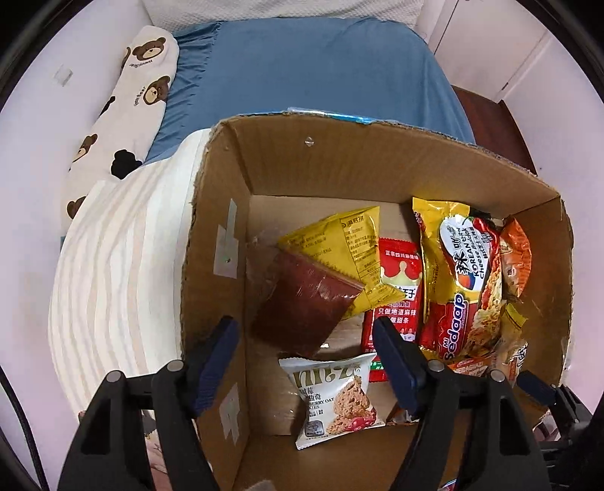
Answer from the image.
1. What's the depth to the spot at pixel (373, 293), in cm?
17.0 cm
2. What's the depth to the spot at pixel (270, 292), in cm?
17.5 cm
3. What's the depth to the spot at pixel (304, 399), in cm?
16.5 cm
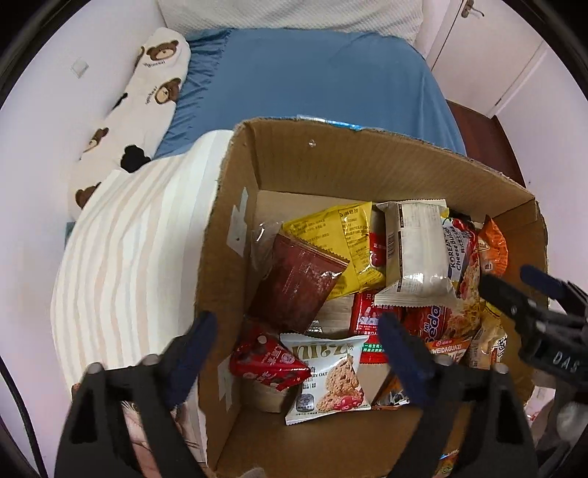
4. What's the depth to the spot at pixel (322, 279), in cm?
18.7 cm
5. What's the depth to the spot at pixel (354, 178), in cm?
19.0 cm
6. What's the depth to the spot at pixel (382, 378), in cm?
20.6 cm
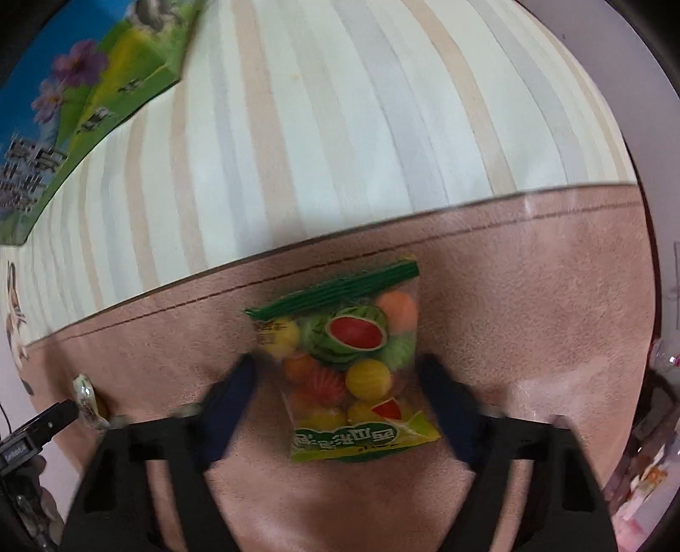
7. What's the depth to the spot at pixel (148, 301), in cm?
11.7 cm
8. What's the depth to the spot at pixel (464, 159), in cm?
8.6 cm
9. What's the depth to the spot at pixel (141, 236), in cm?
10.9 cm
